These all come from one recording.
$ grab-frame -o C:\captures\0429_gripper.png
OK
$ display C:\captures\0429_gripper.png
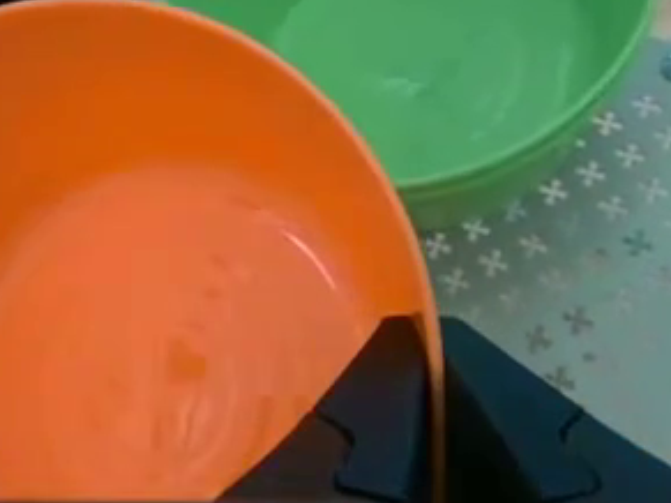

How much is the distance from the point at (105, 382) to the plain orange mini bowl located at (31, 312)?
distance from the point at (105, 382) to the plain orange mini bowl located at (31, 312) is roughly 2.1 centimeters
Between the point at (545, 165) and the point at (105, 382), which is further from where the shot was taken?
Of the two, the point at (105, 382) and the point at (545, 165), the farther is the point at (545, 165).
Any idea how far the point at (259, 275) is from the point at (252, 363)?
The segment joining the point at (259, 275) and the point at (252, 363) has a length of 1.6 centimeters.
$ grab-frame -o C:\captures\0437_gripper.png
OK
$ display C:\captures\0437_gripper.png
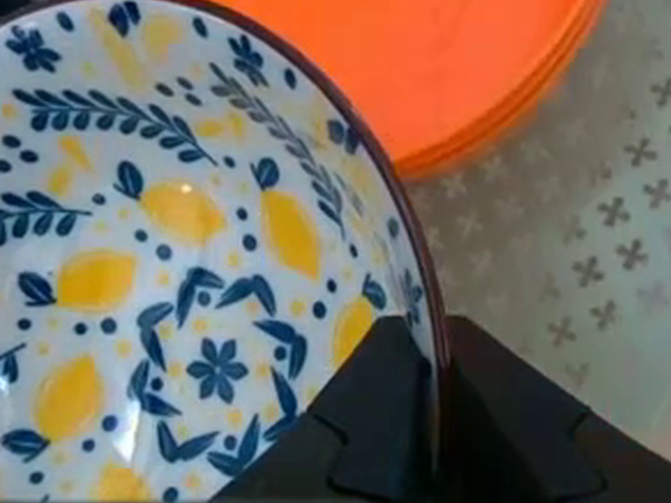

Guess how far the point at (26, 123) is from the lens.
Looking through the camera, the point at (26, 123) is about 14.2 centimeters away.
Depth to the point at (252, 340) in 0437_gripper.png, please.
From the lens, the point at (252, 340) in 0437_gripper.png is about 14.2 centimeters away.
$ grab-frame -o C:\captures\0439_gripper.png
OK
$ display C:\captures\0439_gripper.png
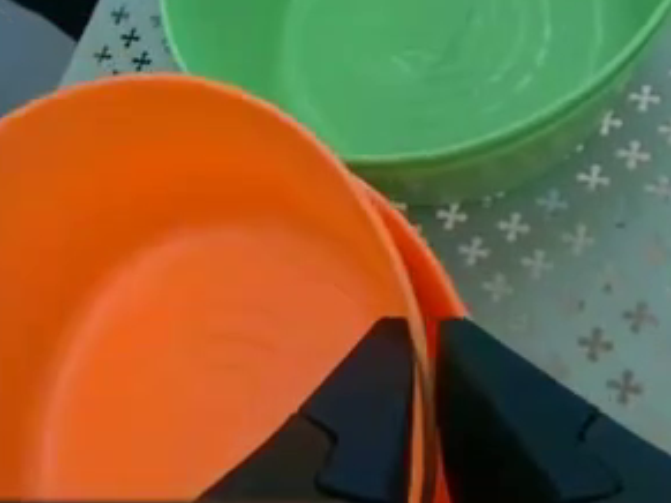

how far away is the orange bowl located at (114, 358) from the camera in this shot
Measured from the camera, the orange bowl located at (114, 358) is 15.4 centimeters away.
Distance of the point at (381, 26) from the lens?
The camera is separated from the point at (381, 26) by 19.8 centimeters.
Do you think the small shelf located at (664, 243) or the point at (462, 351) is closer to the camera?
Between the small shelf located at (664, 243) and the point at (462, 351), the one closer to the camera is the point at (462, 351).
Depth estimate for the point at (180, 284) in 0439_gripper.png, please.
The point at (180, 284) in 0439_gripper.png lies at roughly 15.2 centimeters from the camera.
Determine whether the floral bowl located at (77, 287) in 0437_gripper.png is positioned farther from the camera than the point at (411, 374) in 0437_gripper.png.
Yes.
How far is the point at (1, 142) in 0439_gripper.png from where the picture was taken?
The estimated depth of the point at (1, 142) in 0439_gripper.png from the camera is 13.7 centimeters.
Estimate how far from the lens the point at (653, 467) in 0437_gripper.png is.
By my estimate, the point at (653, 467) in 0437_gripper.png is 6.3 centimeters from the camera.
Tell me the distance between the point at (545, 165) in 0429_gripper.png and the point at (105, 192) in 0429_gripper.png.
A string stretched from the point at (545, 165) in 0429_gripper.png to the point at (105, 192) in 0429_gripper.png would measure 9.7 centimeters.
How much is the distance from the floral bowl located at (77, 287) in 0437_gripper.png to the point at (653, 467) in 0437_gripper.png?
The straight-line distance between the floral bowl located at (77, 287) in 0437_gripper.png and the point at (653, 467) in 0437_gripper.png is 12.2 centimeters.
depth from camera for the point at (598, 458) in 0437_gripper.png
The point at (598, 458) in 0437_gripper.png sits 6.5 centimeters from the camera.
